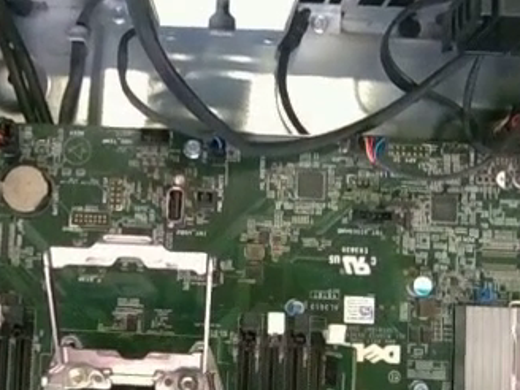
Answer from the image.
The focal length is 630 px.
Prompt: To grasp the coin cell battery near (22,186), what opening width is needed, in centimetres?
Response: Something like 2.2 cm.

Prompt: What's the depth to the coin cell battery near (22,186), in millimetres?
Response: 267 mm from the camera.

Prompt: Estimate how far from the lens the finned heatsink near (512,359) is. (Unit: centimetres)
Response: Somewhere near 25.5 cm.

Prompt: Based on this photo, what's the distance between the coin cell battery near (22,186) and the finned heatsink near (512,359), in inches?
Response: I'd say 8.5 in.

